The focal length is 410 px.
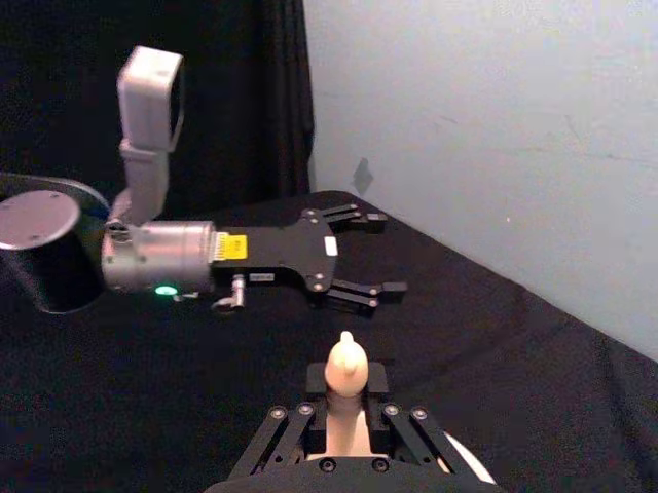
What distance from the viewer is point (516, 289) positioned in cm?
49.9

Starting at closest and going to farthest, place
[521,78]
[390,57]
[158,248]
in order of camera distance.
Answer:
[158,248] → [521,78] → [390,57]

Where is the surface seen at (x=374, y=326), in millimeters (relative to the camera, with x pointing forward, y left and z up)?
(448, -53, -88)

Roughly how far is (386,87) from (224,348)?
19.03 inches

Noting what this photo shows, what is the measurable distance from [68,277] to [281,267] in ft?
0.49

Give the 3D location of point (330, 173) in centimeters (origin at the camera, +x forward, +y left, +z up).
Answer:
(90.3, -0.8, 16.5)

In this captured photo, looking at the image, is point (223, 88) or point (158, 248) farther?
point (223, 88)

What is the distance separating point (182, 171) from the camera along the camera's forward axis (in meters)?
0.88

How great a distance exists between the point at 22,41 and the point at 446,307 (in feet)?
2.65

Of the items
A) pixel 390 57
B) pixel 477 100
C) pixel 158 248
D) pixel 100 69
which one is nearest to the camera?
pixel 158 248

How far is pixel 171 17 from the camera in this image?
76.1 centimetres

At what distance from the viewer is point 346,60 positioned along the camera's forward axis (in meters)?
0.74

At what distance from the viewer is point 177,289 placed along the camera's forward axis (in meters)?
0.30

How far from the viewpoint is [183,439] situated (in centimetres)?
32.0

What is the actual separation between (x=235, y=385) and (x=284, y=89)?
2.227 feet

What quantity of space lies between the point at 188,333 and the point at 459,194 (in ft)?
1.32

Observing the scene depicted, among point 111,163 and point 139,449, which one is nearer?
point 139,449

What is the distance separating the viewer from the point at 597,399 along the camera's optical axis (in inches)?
13.59

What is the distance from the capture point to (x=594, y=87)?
1.260 feet

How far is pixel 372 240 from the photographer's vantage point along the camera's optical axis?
63.8 centimetres

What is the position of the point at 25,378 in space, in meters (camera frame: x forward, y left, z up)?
(0.372, 0.280, -0.122)

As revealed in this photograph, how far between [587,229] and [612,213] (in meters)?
0.03

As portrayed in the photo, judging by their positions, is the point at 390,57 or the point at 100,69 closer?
the point at 390,57
